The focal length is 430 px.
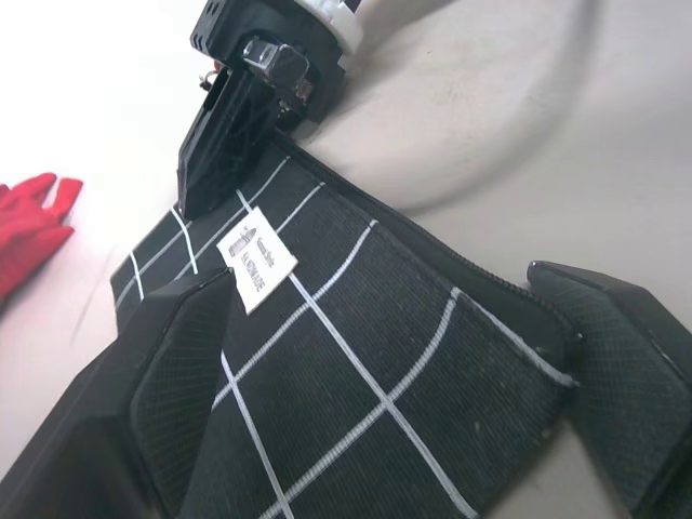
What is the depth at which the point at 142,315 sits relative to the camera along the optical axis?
7.2 centimetres

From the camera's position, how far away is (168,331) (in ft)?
0.22

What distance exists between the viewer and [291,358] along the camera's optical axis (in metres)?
0.12

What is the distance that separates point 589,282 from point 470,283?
27 mm

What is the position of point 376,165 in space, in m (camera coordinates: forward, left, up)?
(0.164, -0.012, 0.036)

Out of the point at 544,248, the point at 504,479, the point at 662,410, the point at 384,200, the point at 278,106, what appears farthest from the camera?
the point at 278,106

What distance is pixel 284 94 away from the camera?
18.5cm

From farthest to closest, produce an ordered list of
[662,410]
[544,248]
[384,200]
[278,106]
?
1. [278,106]
2. [384,200]
3. [544,248]
4. [662,410]

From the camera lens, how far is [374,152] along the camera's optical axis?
168 mm

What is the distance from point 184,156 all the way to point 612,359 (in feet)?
0.60

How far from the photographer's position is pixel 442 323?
0.322 ft

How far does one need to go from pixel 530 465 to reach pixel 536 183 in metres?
0.07

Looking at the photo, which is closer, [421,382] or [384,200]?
[421,382]

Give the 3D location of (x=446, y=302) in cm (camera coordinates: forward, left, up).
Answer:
(10.0, -2.3, -1.0)

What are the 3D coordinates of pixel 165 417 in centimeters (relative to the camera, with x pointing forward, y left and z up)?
(6.4, 2.7, -2.4)

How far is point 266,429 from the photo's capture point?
113 mm

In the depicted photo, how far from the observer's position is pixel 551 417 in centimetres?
8.2

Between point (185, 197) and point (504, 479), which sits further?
point (185, 197)

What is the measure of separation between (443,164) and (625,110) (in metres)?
0.05

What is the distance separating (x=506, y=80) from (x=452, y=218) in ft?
0.18

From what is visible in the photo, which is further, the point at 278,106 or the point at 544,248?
the point at 278,106

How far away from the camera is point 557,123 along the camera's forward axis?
0.12 meters
